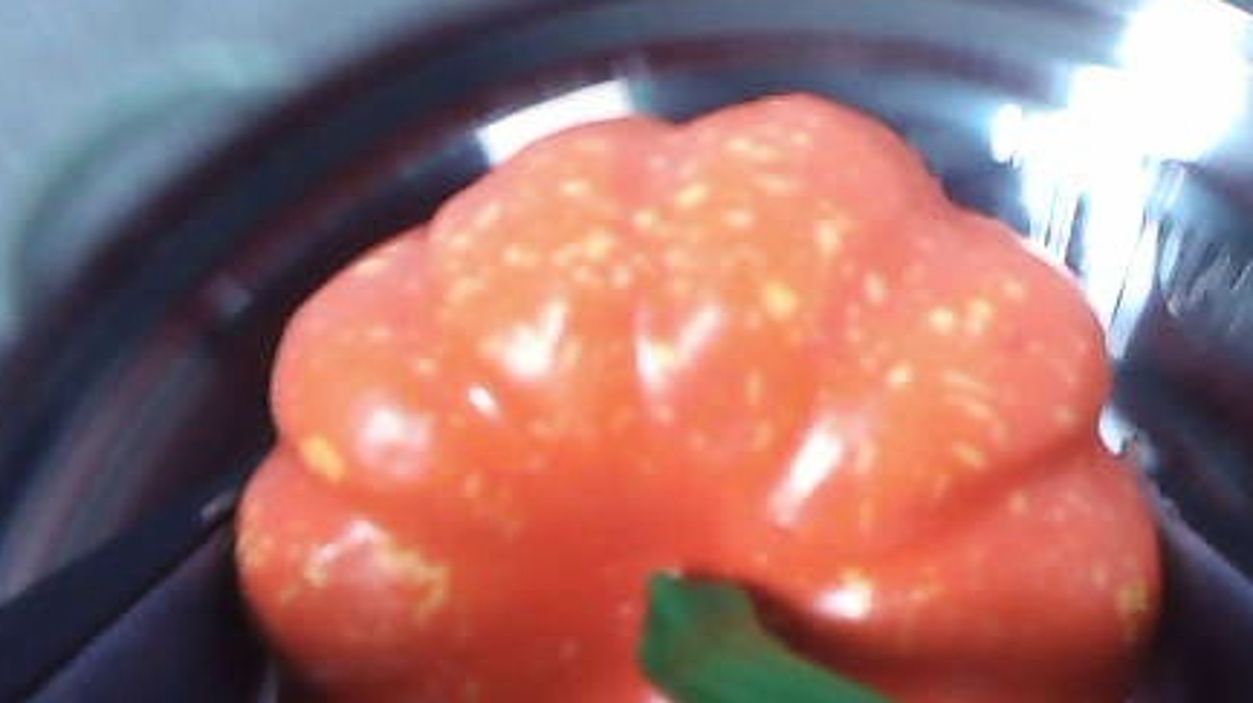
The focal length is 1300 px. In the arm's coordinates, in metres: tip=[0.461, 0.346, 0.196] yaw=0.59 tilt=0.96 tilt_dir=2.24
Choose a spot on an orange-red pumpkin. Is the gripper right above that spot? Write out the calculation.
Orange-red pumpkin: at (704, 449)
Where the gripper would land: (696, 490)
Offset right in the picture: about 0.004 m
Offset up in the picture: about -0.011 m (measured in the arm's xy plane; from this camera angle, the point appears above the landing spot)
Picture right, in the arm's axes = (cos(yaw), sin(yaw)) = (cos(0.59), sin(0.59)) = (0.831, 0.556)
Picture up, in the arm's axes = (-sin(yaw), cos(yaw)) = (-0.556, 0.831)
Move = offset right * picture right + offset up * picture up = 0.004 * (0.831, 0.556) + (-0.011) * (-0.556, 0.831) = (0.009, -0.007) m
New position = tip + move = (0.461, 0.346) + (0.009, -0.007) = (0.470, 0.339) m
Distance to move = sqrt(0.009^2 + (-0.007)^2) = 0.011 m
Lined up (within 0.02 m)? 0.011 < 0.02, so yes
